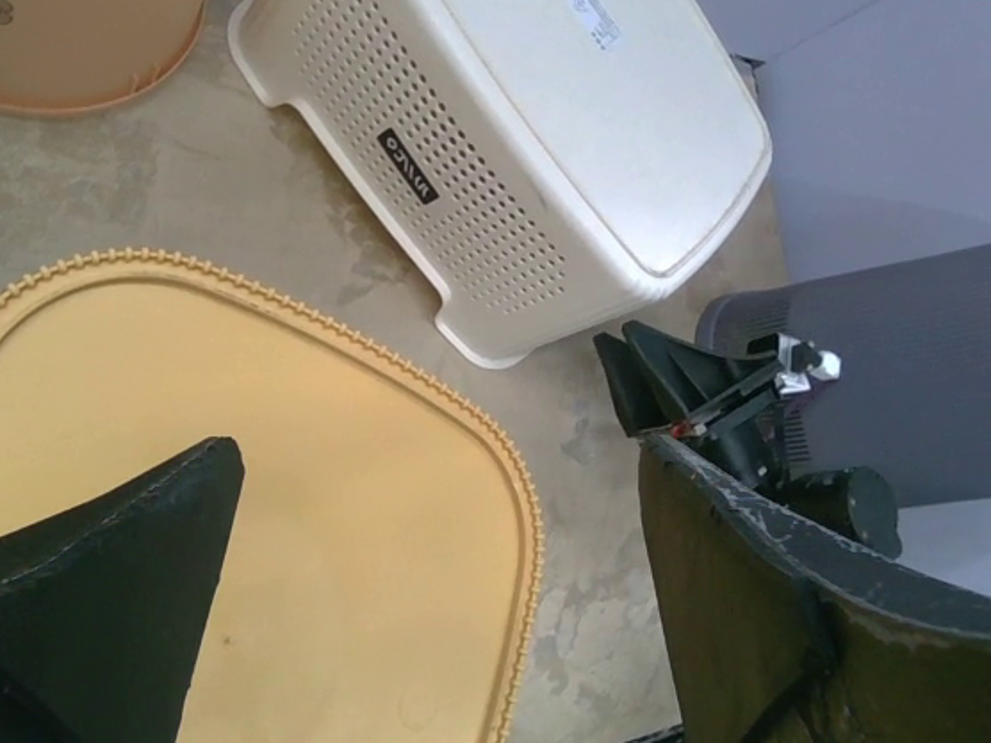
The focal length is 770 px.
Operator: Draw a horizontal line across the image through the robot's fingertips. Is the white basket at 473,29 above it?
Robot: yes
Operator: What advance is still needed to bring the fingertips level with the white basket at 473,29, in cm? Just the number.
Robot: 35.5
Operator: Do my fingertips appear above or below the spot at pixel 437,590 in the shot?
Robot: above
